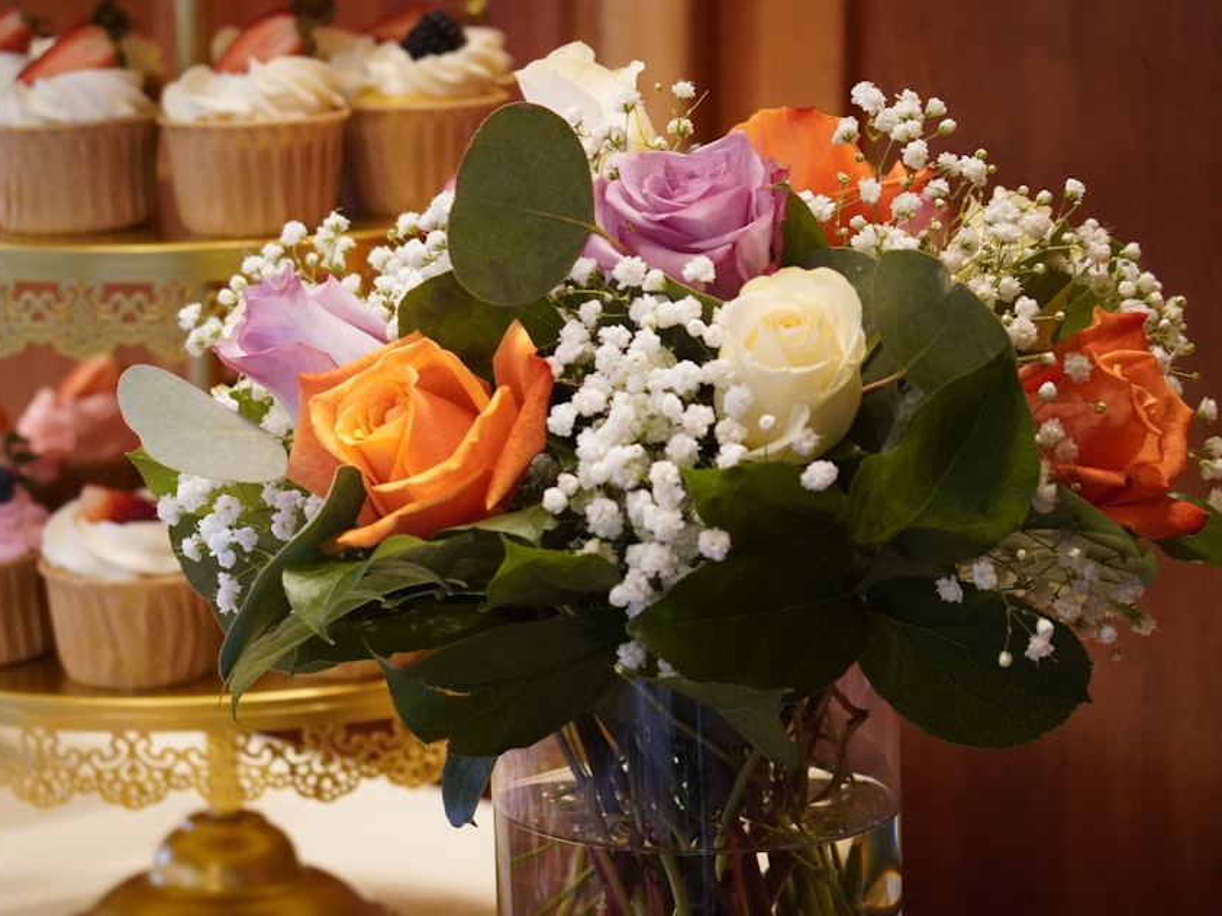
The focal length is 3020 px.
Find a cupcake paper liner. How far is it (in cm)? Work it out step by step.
Pixel: (254, 173)
Endpoints: (170, 180), (341, 163)
Size in pixels = sqrt((341 - 170)**2 + (180 - 163)**2) = 172 px
True size ~ 6.4 cm
Distance from the camera = focal length * true size / size in pixels = 3020 * 6.4 / 172 = 112.4 cm
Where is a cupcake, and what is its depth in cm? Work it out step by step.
Pixel: (255, 134)
Endpoints: (229, 235), (287, 12)
Size in pixels = sqrt((287 - 229)**2 + (235 - 12)**2) = 230 px
True size ~ 8.7 cm
Distance from the camera = focal length * true size / size in pixels = 3020 * 8.7 / 230 = 114.2 cm
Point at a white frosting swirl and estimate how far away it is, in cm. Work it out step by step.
Pixel: (418, 73)
Endpoints: (332, 65), (510, 65)
Size in pixels = 510 - 332 = 178 px
True size ~ 6.8 cm
Distance from the camera = focal length * true size / size in pixels = 3020 * 6.8 / 178 = 115.4 cm
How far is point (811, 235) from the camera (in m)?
0.771
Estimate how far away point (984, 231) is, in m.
0.781
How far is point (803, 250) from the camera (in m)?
0.772
